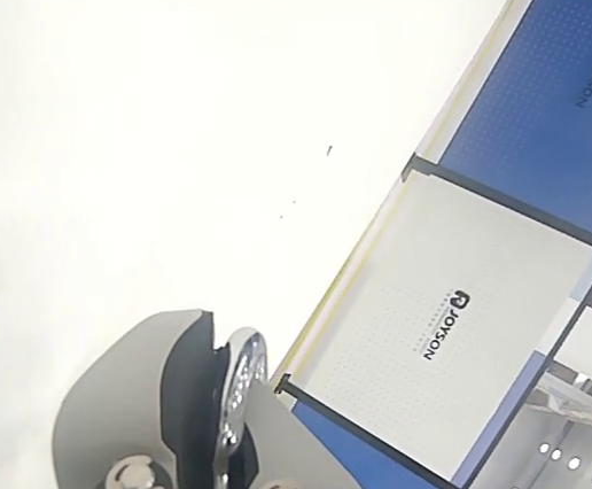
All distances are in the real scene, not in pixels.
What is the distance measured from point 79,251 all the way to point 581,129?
10.351 ft

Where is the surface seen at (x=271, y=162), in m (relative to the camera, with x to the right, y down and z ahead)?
(-0.016, -0.050, 0.366)

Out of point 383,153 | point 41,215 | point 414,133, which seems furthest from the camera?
point 414,133

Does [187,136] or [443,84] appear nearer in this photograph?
[187,136]

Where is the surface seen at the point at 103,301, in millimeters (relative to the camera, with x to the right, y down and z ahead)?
(-98, 28, 275)

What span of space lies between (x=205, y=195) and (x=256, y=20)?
0.089 metres

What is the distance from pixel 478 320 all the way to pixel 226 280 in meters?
2.723

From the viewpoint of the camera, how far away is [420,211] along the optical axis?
314.4 cm

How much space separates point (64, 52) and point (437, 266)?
297.3 centimetres

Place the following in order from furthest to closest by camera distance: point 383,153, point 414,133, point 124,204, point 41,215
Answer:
1. point 414,133
2. point 383,153
3. point 124,204
4. point 41,215

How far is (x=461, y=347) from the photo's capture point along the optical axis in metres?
2.899

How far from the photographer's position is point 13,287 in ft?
0.702

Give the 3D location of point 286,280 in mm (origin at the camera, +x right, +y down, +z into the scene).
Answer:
(-9, 33, 510)

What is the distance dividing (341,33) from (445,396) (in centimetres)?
276.9

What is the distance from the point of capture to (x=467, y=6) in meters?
0.546

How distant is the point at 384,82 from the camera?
46.4 centimetres

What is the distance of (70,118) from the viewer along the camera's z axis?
20.4 cm

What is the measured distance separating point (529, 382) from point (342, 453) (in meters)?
1.026

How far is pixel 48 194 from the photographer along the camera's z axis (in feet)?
0.690

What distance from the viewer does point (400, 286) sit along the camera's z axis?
3076 millimetres

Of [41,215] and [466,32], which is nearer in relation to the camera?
[41,215]

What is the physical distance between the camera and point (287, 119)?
0.356 m

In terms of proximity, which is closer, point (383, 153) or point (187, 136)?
point (187, 136)
